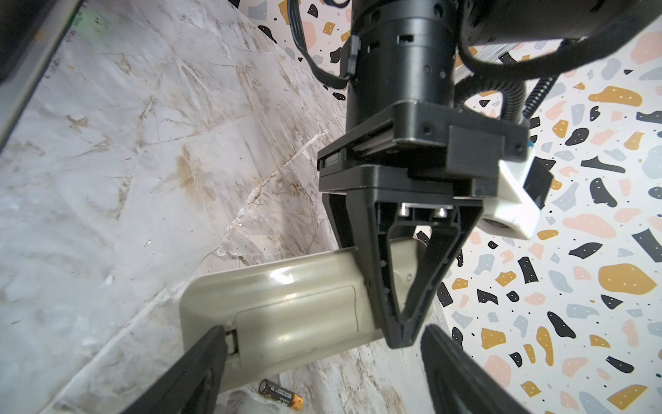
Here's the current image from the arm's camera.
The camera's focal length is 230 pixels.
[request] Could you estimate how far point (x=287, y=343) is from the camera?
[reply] Depth: 4.1 in.
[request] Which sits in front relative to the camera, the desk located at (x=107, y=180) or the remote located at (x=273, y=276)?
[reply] Going with the remote.
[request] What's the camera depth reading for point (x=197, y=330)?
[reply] It's 3.7 in away.
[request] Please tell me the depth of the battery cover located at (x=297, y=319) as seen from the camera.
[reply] It's 4.1 in away.
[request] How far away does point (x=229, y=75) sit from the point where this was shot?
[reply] Its depth is about 13.0 in.
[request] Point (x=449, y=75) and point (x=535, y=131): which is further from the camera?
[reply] Point (x=535, y=131) lies farther out.
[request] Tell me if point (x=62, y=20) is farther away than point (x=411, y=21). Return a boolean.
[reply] true
